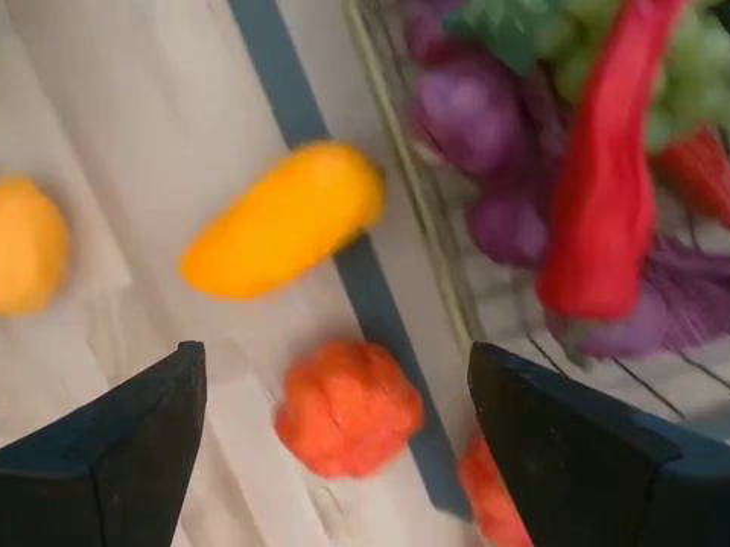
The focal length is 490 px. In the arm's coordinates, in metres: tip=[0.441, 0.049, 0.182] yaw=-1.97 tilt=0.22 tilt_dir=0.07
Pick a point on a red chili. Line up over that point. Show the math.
Red chili: pixel (607, 169)
Where the gripper would land: (347, 259)
Error right in the picture ~ 0.089 m
Error up in the picture ~ 0.046 m
Picture right, in the arm's axes = (cos(yaw), sin(yaw)) = (cos(-1.97), sin(-1.97)) = (-0.389, -0.921)
Picture up, in the arm's axes = (-sin(yaw), cos(yaw)) = (0.921, -0.389)
Move = error right * picture right + error up * picture up = 0.089 * (-0.389, -0.921) + 0.046 * (0.921, -0.389) = (0.008, -0.100) m
Goal = tip + move = (0.441, 0.049) + (0.008, -0.100) = (0.449, -0.051) m
Distance to move = sqrt(0.008**2 + (-0.100)**2) = 0.100 m
Lined up before moving (within 0.02 m)? 0.100 >= 0.02, so no
